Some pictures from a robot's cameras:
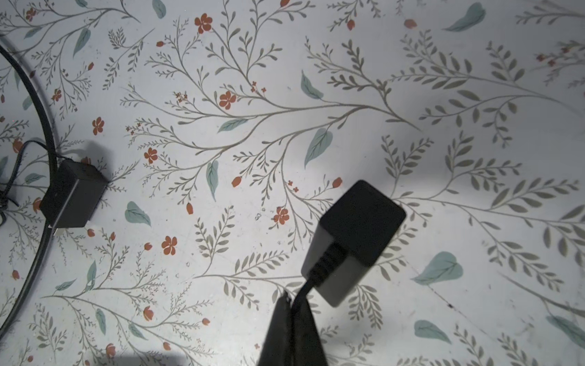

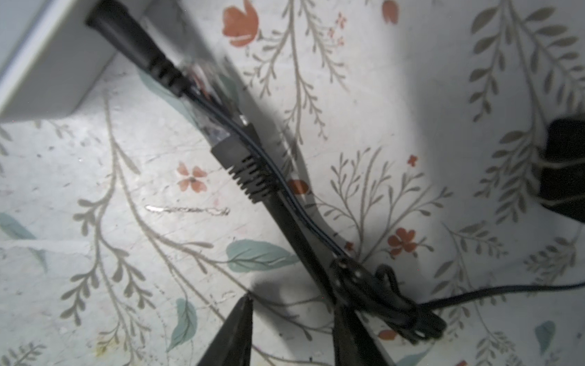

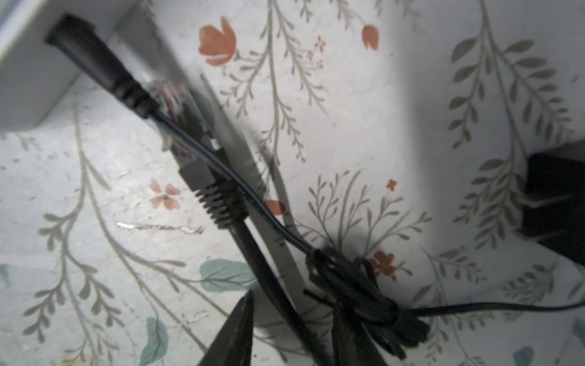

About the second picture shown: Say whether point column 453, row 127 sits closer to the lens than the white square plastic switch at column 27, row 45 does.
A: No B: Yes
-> A: No
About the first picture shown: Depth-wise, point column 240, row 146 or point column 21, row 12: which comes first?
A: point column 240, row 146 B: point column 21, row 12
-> A: point column 240, row 146
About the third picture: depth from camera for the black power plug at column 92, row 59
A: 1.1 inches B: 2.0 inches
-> B: 2.0 inches
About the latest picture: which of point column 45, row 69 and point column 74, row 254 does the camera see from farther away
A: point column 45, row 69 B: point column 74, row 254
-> B: point column 74, row 254
